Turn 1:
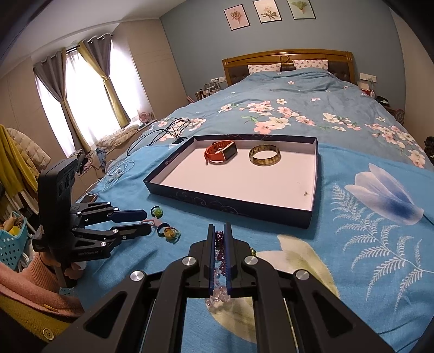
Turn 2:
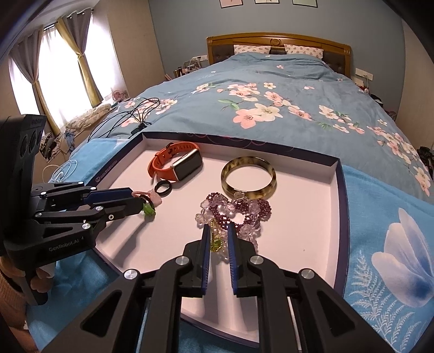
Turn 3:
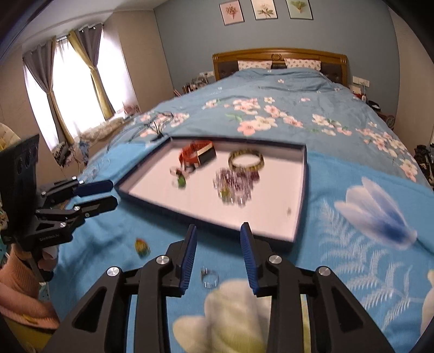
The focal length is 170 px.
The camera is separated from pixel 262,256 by 0.083 metres.
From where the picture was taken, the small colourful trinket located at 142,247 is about 0.186 metres away.
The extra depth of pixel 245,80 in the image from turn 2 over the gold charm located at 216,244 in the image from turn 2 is 0.527 metres.
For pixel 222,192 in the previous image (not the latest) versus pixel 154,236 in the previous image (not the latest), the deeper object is pixel 222,192 in the previous image (not the latest).
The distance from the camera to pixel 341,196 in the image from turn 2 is 0.129 metres.
